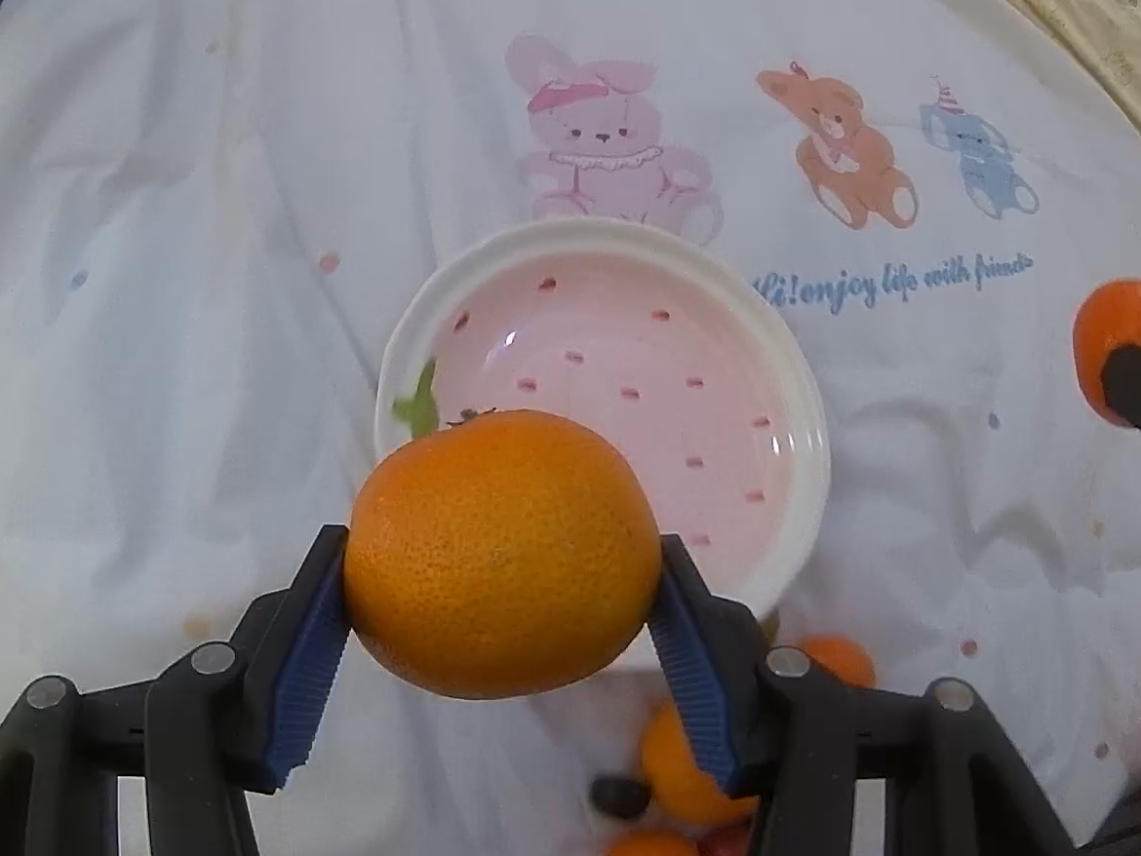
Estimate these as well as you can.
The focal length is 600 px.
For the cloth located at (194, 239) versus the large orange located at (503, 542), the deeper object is the cloth.
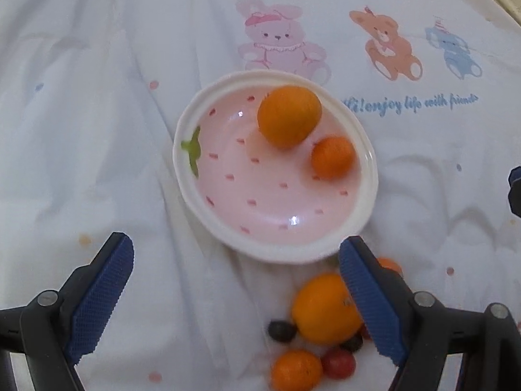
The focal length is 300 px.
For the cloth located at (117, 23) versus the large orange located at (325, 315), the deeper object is the cloth.
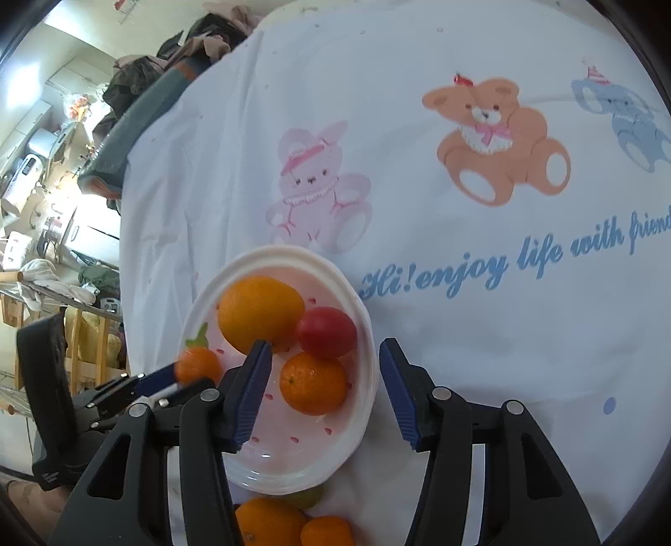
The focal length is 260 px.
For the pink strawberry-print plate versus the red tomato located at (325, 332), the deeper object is the pink strawberry-print plate.
